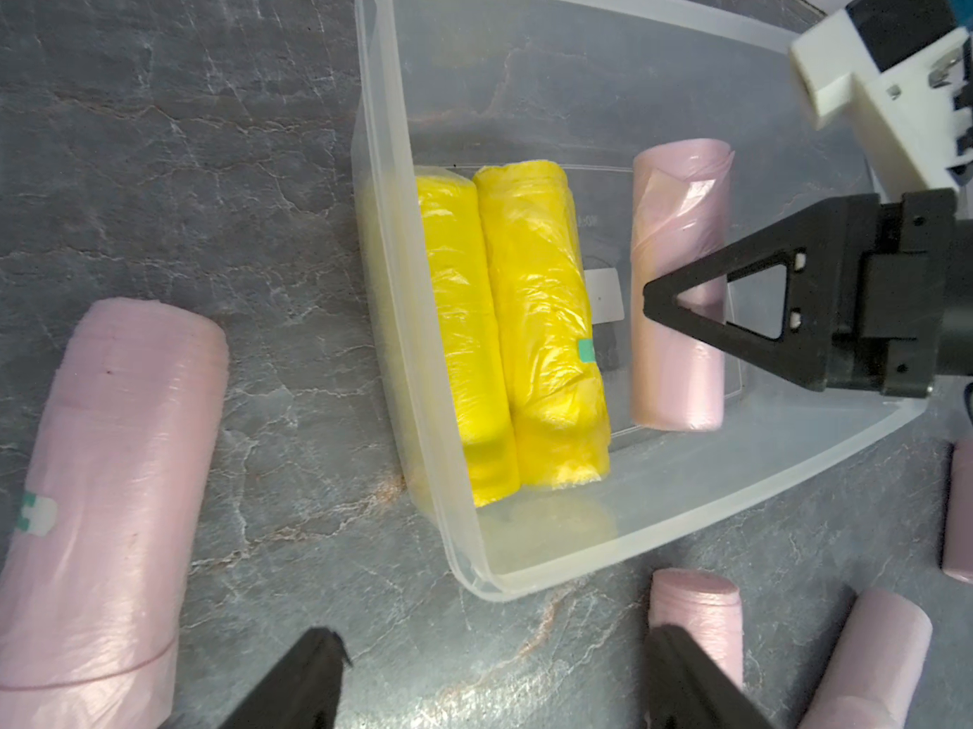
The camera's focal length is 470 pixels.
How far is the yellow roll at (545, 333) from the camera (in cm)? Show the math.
Real span ≈ 13.6 cm
Opposite edges: (518, 163), (570, 484)
Apparent span = sqrt((570 - 518)^2 + (484 - 163)^2) = 325 px
Distance = focal length * real span / apparent span = 470 * 13.6 / 325 = 19.7 cm
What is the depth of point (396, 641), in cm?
22.3
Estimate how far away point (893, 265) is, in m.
0.152
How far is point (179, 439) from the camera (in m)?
0.153
